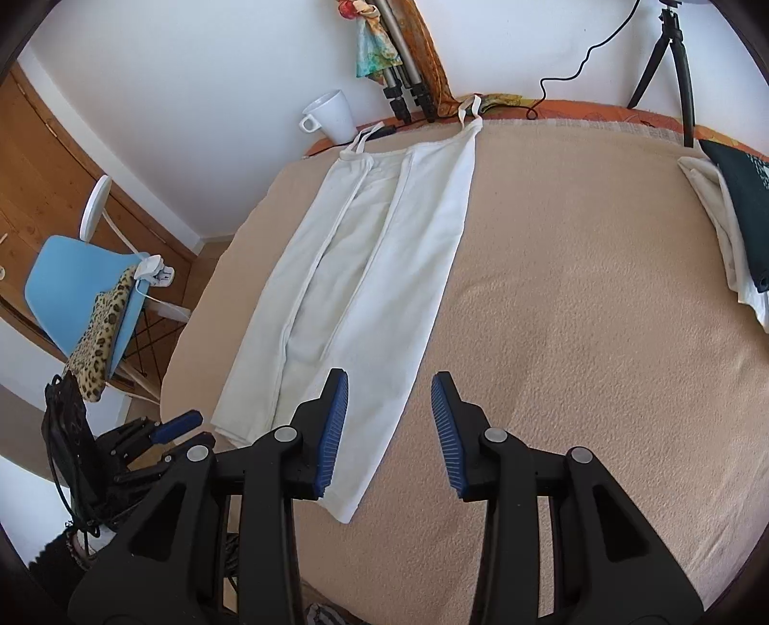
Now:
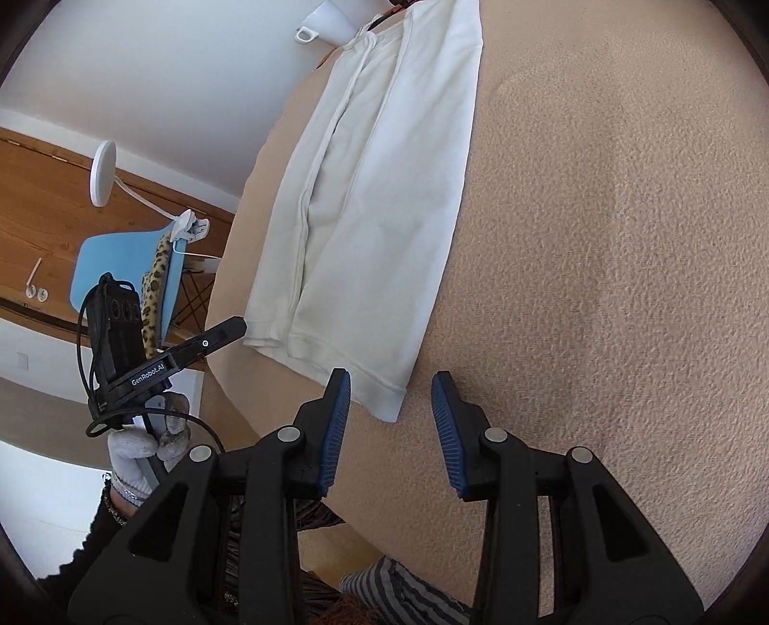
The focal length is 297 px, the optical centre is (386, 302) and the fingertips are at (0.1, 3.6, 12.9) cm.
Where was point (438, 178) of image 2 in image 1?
[399, 370]
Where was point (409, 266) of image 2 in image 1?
[369, 431]
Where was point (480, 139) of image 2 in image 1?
[435, 343]
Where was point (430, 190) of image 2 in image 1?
[392, 378]
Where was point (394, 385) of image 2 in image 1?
[352, 497]
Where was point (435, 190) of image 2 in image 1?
[395, 380]
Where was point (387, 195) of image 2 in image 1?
[359, 367]
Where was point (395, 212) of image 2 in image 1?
[364, 385]
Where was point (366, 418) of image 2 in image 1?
[327, 516]
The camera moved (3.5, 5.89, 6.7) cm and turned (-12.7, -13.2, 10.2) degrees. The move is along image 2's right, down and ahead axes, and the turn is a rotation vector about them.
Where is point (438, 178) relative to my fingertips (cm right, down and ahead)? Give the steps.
In image 1: (399, 370)
Lens distortion: too large to triangulate
Estimated depth ≈ 13.8 cm
Right of the camera ≈ 2.6 cm
Down from the camera ≈ -6.2 cm
From the fingertips = (right, down, depth) - fingertips = (2.6, -6.2, 13.8) - (0.1, 3.6, 12.9) = (2.5, -9.8, 0.9) cm
Is that point where the fingertips would close? no
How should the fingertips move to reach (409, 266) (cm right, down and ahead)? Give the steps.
In image 1: (369, 431)
Lens distortion: too large to triangulate
Estimated depth ≈ 13.5 cm
Right of the camera = (x - centre x) * depth / focal length = (409 - 386) * 13.5 / 297 = 1.0 cm
Down from the camera = (y - centre y) * depth / focal length = (266 - 302) * 13.5 / 297 = -1.6 cm
From the fingertips = (right, down, depth) - fingertips = (1.0, -1.6, 13.5) - (0.1, 3.6, 12.9) = (0.9, -5.2, 0.6) cm
Is that point where the fingertips would close? no
